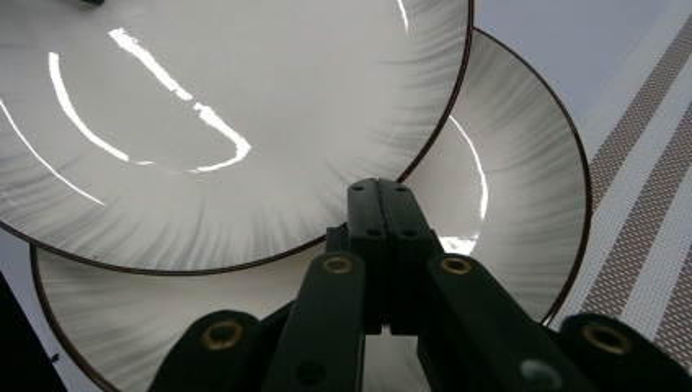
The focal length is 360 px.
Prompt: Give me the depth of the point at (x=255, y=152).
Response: 16.9 centimeters

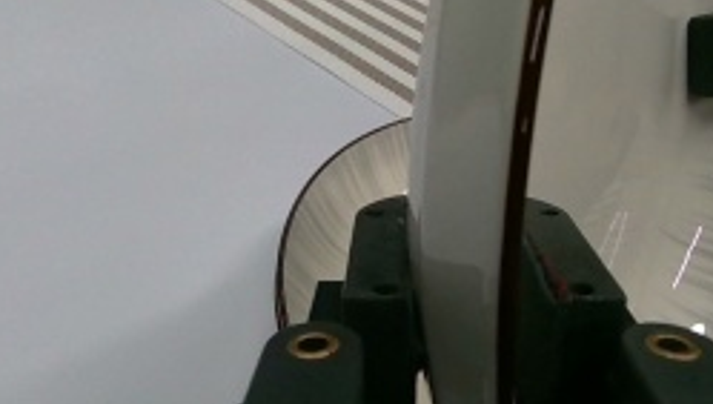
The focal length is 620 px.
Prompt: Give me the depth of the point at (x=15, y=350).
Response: 19.8 centimeters

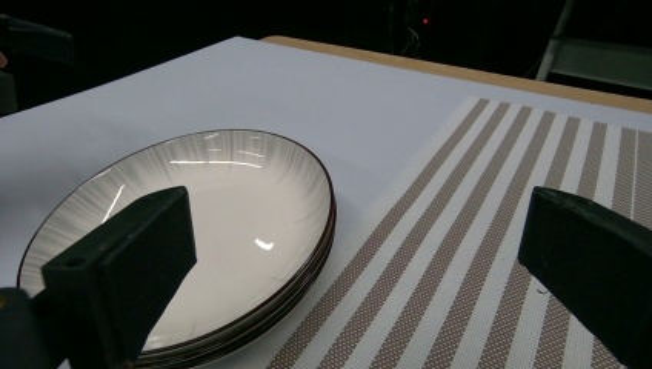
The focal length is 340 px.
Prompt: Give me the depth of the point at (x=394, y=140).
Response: 33.6 centimeters

